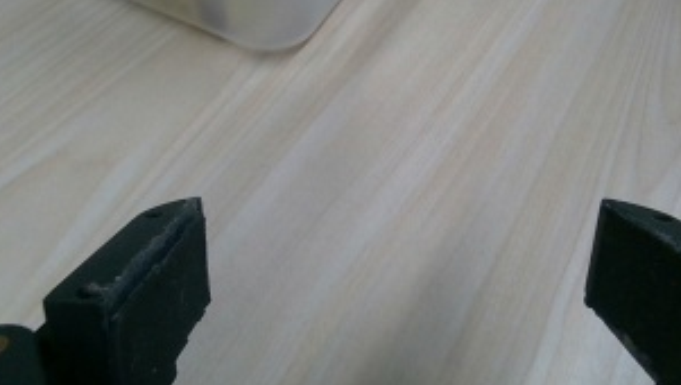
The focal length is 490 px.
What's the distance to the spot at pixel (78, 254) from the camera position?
161 millimetres
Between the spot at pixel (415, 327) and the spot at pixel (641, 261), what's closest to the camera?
the spot at pixel (641, 261)
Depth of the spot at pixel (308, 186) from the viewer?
176 millimetres
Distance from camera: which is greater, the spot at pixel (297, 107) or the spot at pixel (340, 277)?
the spot at pixel (297, 107)
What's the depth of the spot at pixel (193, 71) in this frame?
201 millimetres
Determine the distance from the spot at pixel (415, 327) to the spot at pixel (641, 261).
82 millimetres
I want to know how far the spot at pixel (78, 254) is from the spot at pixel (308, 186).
79 millimetres
